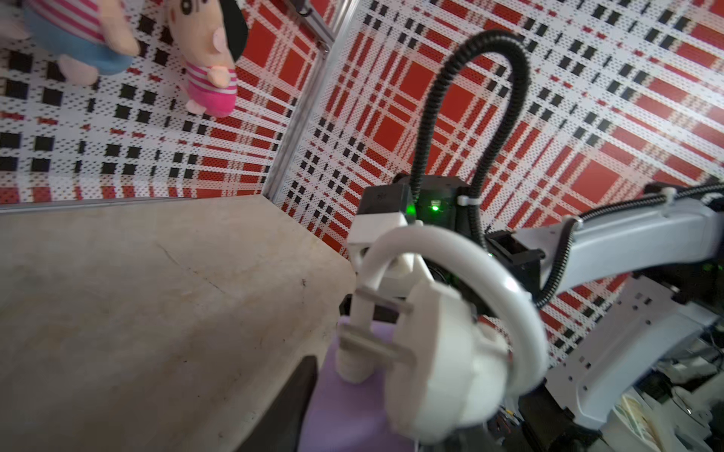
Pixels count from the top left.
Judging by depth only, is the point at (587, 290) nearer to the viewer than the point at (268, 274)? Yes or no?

No

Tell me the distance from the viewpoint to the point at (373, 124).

72.0 centimeters

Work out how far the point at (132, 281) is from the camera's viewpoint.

34.1 centimeters

